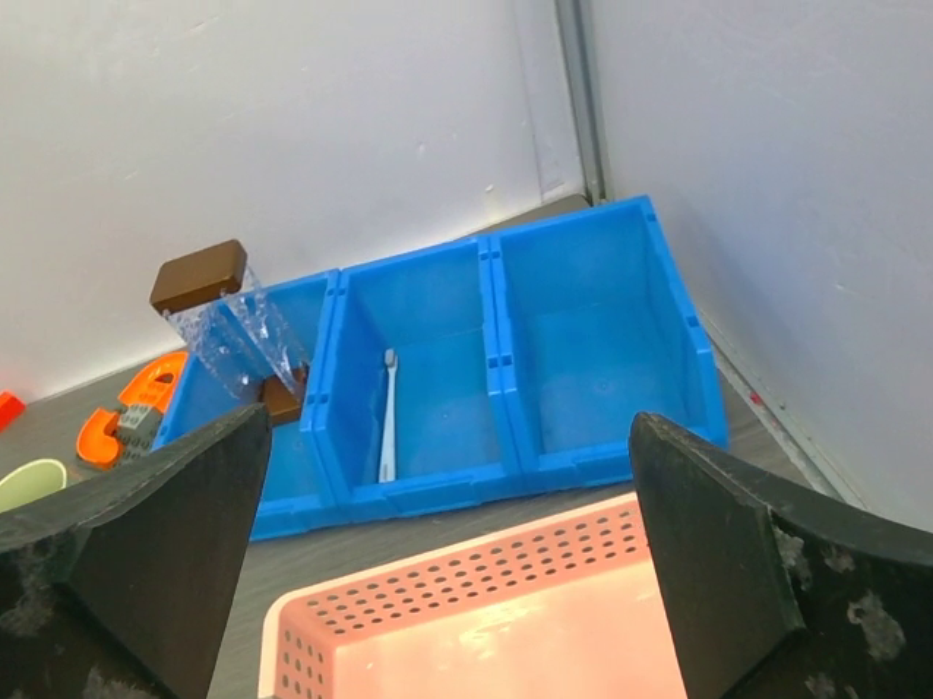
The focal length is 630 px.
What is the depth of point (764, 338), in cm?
54.4
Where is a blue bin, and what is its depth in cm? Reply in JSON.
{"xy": [601, 350], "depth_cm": 61.5}
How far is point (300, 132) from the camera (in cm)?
71.1
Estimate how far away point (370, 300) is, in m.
0.65
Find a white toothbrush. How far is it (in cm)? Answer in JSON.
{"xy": [391, 354], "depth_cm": 68.0}
